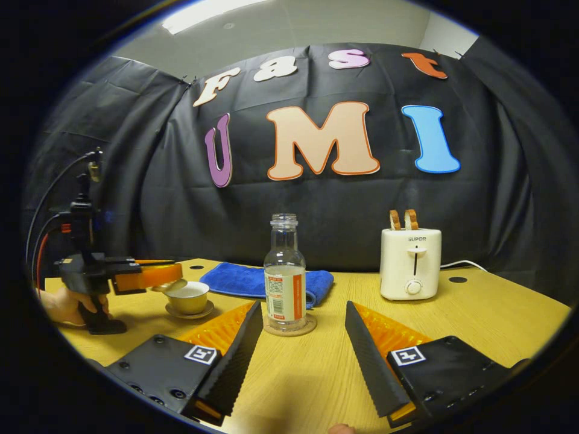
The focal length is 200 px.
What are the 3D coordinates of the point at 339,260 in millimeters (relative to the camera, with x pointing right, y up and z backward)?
(158, -158, -588)

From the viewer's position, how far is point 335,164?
558 mm

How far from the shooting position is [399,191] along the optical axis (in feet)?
1.622

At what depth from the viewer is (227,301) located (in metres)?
0.369

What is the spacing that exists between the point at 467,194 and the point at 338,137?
0.468 m

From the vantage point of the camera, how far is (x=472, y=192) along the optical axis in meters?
0.386

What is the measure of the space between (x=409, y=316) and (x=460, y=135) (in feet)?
2.106

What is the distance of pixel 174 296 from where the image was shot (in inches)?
9.80

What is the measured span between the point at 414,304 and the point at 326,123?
0.633 meters

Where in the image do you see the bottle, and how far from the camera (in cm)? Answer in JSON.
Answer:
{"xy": [284, 274], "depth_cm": 25.5}

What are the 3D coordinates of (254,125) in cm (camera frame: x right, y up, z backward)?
(-14.5, 40.9, -66.9)

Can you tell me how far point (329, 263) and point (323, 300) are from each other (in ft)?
0.760

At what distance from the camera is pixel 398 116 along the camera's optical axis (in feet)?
1.577

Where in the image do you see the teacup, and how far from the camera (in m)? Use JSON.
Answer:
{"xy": [188, 297], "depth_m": 0.256}

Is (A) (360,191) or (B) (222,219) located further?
(B) (222,219)

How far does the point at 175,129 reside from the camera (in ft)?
2.828

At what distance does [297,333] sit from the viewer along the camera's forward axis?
0.802 feet

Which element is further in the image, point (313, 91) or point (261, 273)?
point (313, 91)

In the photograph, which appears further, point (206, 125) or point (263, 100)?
point (206, 125)
